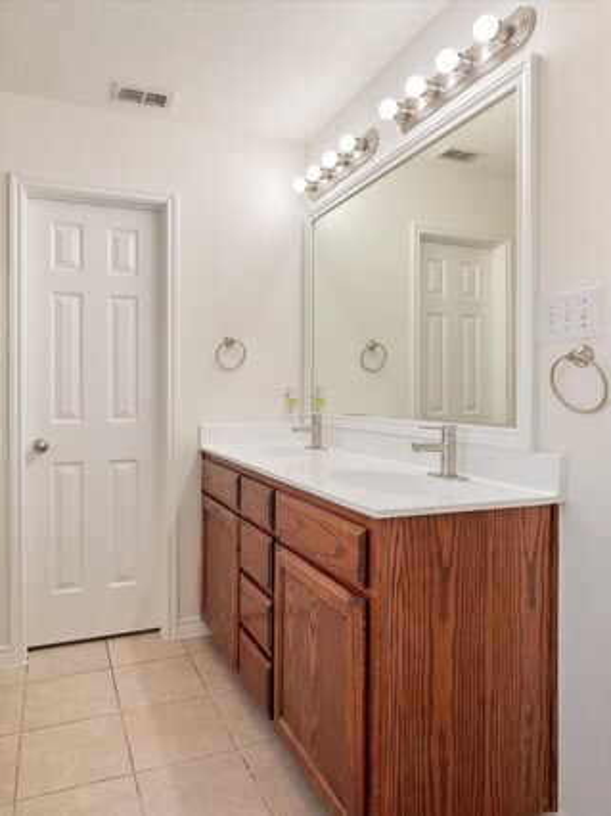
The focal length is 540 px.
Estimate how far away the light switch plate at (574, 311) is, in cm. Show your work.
Edge pixels: (539, 314), (602, 314)
Physical size ~ 15.5 cm
Size in the image = 602 - 539 = 63 px
Distance = focal length * physical size / size in the image = 540 * 15.5 / 63 = 132.9 cm
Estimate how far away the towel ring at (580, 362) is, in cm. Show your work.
Edge pixels: (565, 352), (596, 413)
Physical size ~ 16.2 cm
Size in the image = sqrt((596 - 565)**2 + (413 - 352)**2) = 68 px
Distance = focal length * physical size / size in the image = 540 * 16.2 / 68 = 128.6 cm
